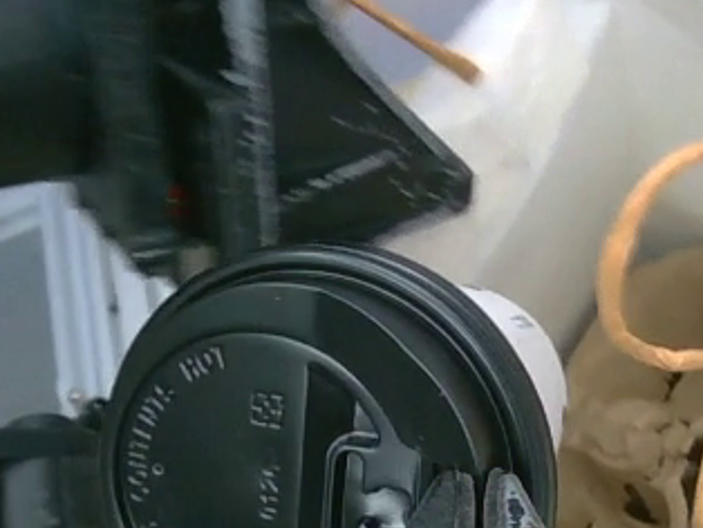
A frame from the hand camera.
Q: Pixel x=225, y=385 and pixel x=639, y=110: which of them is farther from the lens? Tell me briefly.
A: Pixel x=639, y=110, by depth.
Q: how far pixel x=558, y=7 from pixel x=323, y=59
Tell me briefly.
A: Somewhere around 10.8 centimeters.
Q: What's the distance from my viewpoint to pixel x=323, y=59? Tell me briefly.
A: Around 20.6 centimeters.
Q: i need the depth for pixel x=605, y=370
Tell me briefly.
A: Around 39.2 centimeters.
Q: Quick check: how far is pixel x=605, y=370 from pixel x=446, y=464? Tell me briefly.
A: It comes to 26.6 centimeters.
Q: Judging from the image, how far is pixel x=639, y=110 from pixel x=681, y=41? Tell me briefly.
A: The distance is about 2.9 centimeters.
